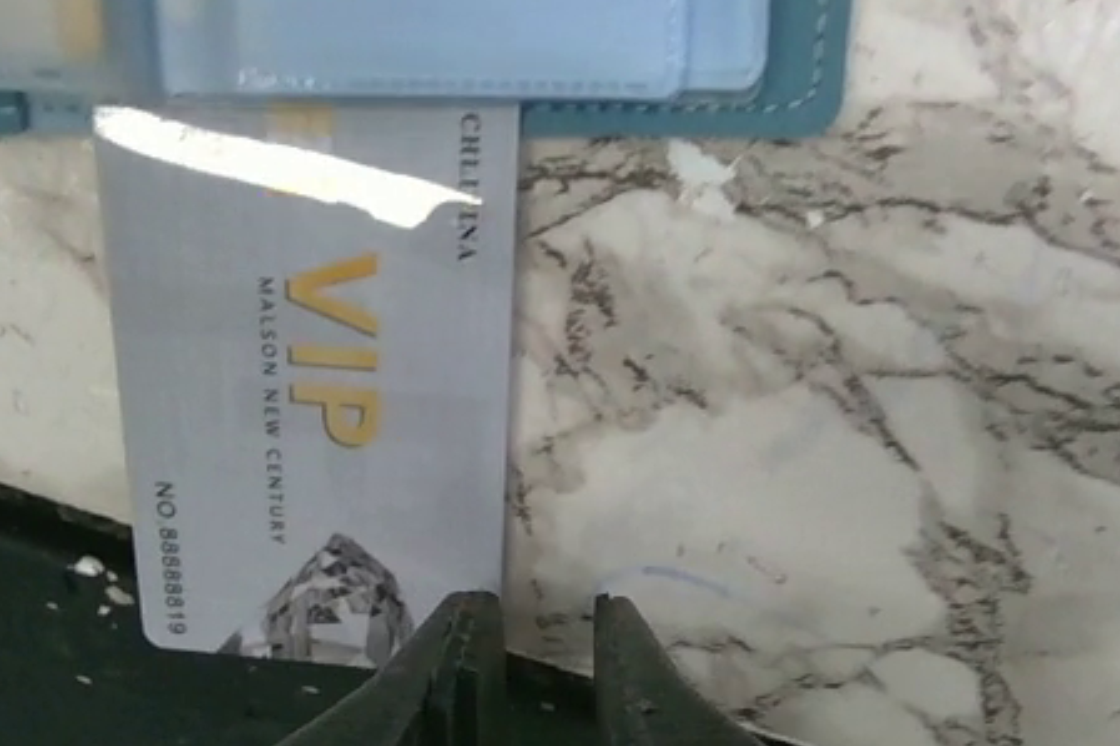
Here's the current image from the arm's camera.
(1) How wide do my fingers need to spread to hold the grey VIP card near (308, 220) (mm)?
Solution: 54 mm
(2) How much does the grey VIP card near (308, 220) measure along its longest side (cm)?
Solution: 7.9 cm
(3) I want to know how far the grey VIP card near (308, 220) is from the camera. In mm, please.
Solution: 141 mm
